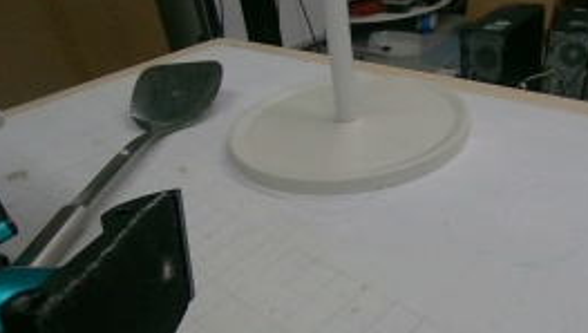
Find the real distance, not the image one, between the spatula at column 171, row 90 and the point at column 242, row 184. about 19.3 centimeters
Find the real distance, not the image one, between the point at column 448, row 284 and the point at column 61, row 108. about 51.5 centimeters
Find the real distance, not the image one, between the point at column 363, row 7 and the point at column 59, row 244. about 288.1 centimeters
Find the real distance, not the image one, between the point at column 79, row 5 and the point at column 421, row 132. about 179.0 centimeters
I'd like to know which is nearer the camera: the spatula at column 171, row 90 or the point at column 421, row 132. the point at column 421, row 132
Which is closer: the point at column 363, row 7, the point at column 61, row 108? the point at column 61, row 108
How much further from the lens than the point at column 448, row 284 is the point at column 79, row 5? about 161.2 centimeters
